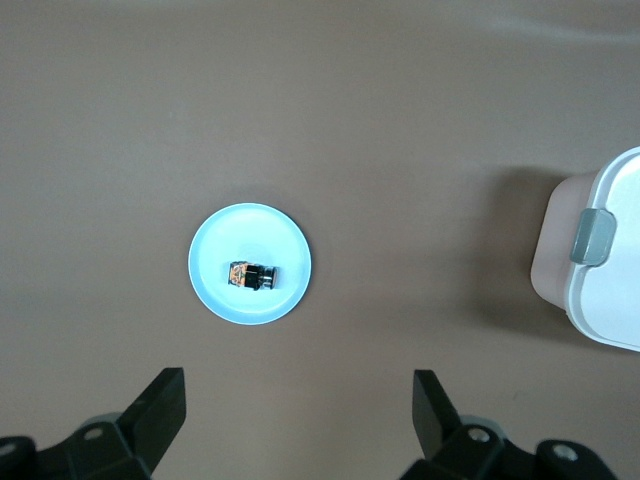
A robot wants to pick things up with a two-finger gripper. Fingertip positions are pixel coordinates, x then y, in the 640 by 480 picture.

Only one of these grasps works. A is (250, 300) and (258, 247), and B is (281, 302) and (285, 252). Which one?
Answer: A

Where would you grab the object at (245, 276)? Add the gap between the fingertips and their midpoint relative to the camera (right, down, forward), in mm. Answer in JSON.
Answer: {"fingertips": [[249, 291], [255, 256]], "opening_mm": 56, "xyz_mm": [-108, 45, 596]}

